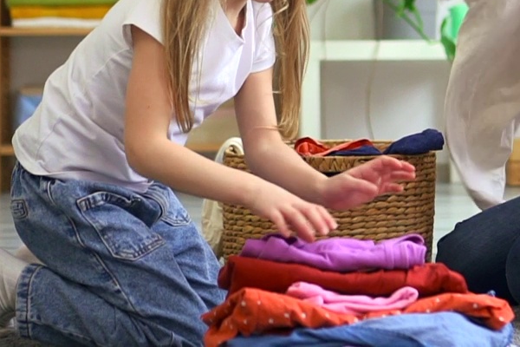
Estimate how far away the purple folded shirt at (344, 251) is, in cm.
143.1
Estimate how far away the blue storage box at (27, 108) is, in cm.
391.2
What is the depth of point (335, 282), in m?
1.409
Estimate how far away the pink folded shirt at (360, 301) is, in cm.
135.5
